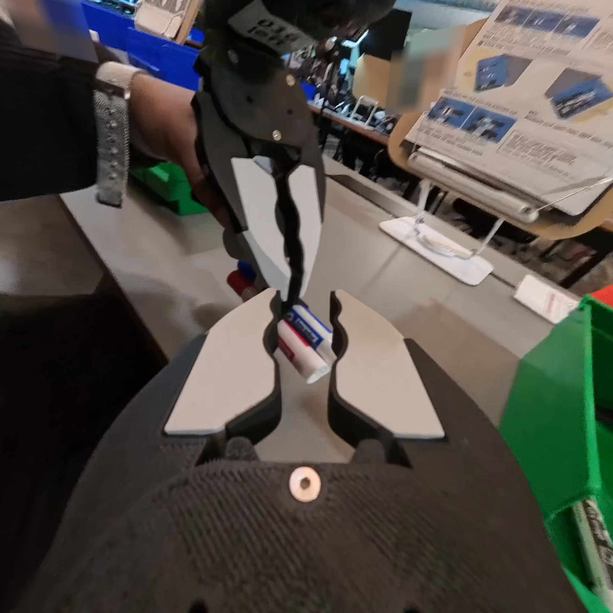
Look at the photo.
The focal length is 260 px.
The scene depth at the white card @ (x=544, y=302) is 19.6 inches.
The scene depth at the document stand @ (x=438, y=248) is 20.6 inches.
The scene depth at the marker @ (x=594, y=544) is 7.0 inches.
The scene depth at the point at (x=265, y=282) is 6.8 inches.
The scene depth at the point at (x=468, y=433) is 2.5 inches.
The scene depth at the point at (x=20, y=382) is 8.3 inches.
The scene depth at the point at (x=110, y=119) is 7.0 inches.
The point at (x=128, y=56) lies at roughly 27.5 inches from the camera.
